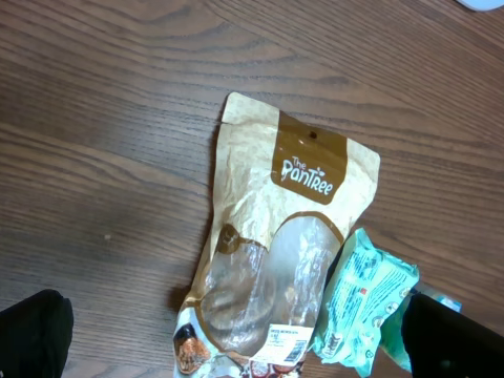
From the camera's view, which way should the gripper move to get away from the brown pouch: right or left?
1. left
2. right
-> 1
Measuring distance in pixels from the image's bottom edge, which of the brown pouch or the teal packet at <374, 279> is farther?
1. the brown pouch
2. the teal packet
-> 1
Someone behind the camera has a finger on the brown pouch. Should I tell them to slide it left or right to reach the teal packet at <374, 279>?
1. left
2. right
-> 2
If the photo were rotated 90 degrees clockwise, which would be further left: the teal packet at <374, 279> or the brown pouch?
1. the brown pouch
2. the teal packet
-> 2
